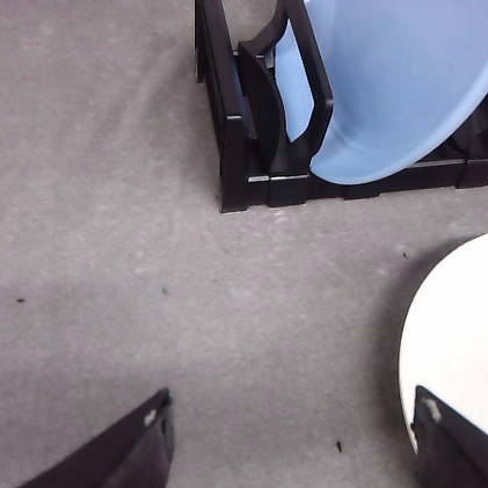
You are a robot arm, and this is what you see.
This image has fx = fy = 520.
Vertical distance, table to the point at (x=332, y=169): 0.036 m
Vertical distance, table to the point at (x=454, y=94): 0.113 m
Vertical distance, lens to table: 0.273 m
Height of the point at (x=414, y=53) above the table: 0.089 m
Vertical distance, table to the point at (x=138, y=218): 0.000 m
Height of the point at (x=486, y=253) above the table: 0.021 m
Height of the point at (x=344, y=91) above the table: 0.040 m
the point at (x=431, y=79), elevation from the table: 0.097 m
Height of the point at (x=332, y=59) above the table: 0.043 m
